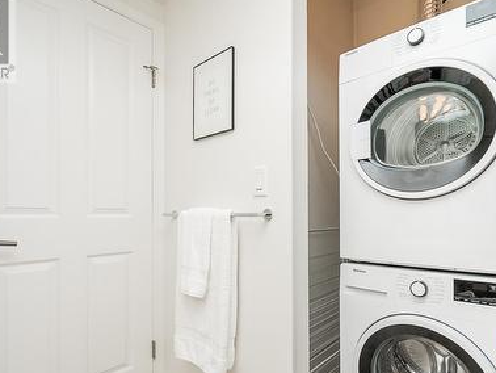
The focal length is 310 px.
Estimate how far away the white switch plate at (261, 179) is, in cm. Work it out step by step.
Edge pixels: (260, 166), (260, 197)
Physical size ~ 12.3 cm
Apparent size = 197 - 166 = 31 px
Distance from the camera = focal length * physical size / apparent size = 310 * 12.3 / 31 = 123.0 cm
